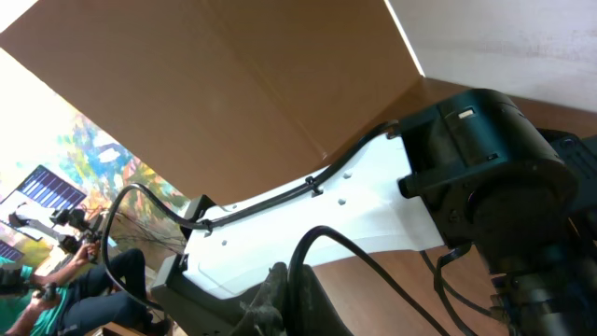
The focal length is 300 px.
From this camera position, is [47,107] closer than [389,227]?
No

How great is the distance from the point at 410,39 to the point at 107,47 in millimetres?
828

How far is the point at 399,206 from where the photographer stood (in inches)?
6.17

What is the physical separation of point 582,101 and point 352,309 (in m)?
0.613

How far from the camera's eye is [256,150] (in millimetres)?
934

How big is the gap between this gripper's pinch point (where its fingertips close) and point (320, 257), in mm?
108

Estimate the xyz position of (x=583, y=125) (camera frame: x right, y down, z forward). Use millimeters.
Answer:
(553, -81, 577)

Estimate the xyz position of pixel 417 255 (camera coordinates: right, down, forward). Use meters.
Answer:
(0.241, 0.174, 0.599)

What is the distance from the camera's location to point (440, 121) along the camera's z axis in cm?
17.2

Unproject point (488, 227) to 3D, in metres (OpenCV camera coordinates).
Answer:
(0.095, 0.029, 0.148)

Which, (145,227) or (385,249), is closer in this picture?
(385,249)

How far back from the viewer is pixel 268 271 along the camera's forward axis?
0.208 metres

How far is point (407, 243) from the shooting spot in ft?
0.560

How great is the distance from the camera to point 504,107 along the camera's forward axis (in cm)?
16.0

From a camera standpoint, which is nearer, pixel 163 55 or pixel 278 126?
pixel 163 55

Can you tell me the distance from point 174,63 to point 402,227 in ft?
2.498

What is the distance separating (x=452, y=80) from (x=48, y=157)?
2475mm

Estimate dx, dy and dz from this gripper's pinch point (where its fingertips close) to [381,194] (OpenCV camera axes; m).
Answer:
(0.046, -0.020, 0.069)

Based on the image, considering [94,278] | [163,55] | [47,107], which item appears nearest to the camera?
[163,55]

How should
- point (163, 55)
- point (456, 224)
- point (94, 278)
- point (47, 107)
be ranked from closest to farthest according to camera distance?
point (456, 224), point (163, 55), point (94, 278), point (47, 107)

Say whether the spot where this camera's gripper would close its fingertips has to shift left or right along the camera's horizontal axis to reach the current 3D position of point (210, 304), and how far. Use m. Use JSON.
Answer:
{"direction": "left", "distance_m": 0.065}

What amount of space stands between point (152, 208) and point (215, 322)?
2.537 m

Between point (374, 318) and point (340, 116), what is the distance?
1.997ft

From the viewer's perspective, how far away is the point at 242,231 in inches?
8.29

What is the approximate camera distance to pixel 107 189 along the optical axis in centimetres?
228.8

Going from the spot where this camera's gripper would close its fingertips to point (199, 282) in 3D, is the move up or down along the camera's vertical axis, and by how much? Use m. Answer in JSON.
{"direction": "down", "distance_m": 0.050}

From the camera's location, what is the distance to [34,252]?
2216 mm
